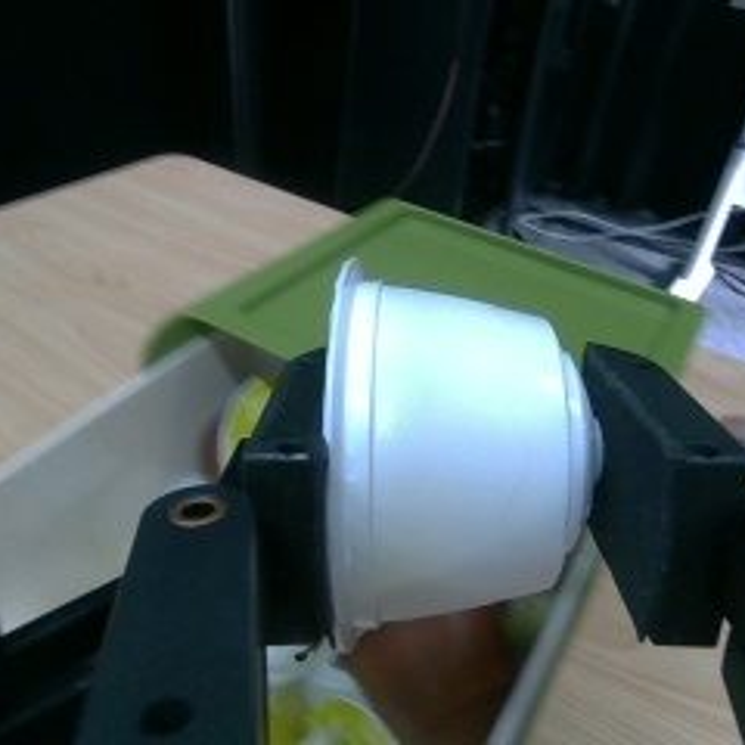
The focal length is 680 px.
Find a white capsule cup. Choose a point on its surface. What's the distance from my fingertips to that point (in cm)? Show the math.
Where the fingertips would meet: at (452, 411), depth ≈ 11.2 cm
White capsule cup: at (448, 457), depth ≈ 8.0 cm
Forward = object depth − fingertip depth = 8.0 − 11.2 = -3.2 cm
Right of the fingertips ≈ -0.3 cm
Down from the fingertips ≈ 0.4 cm
Distance = √(forward² + right² + down²) = √((-3.2)² + (-0.3)² + 0.4²) = 3.2 cm
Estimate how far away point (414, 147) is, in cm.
149.6
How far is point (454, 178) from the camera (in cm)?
160.7
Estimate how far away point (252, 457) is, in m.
0.072
